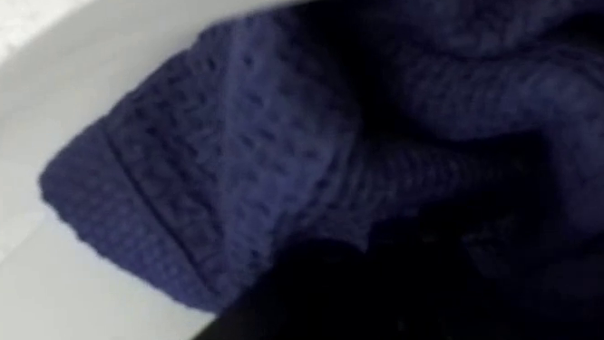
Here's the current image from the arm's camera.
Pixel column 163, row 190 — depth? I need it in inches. ~5.6 in
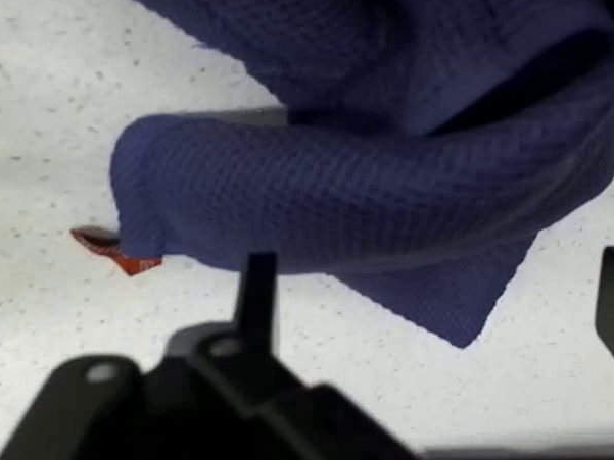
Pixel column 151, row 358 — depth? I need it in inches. ~13.4 in
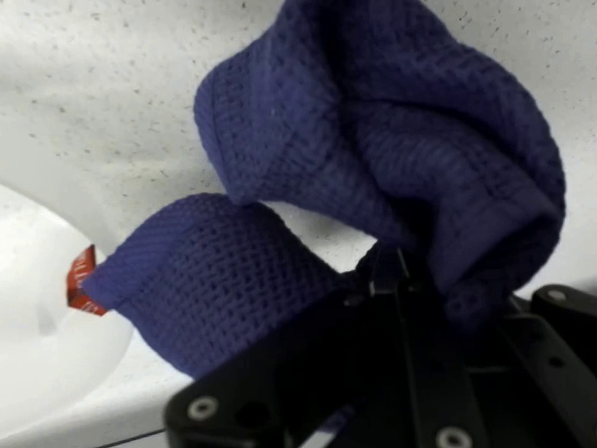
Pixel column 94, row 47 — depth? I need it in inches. ~8.5 in
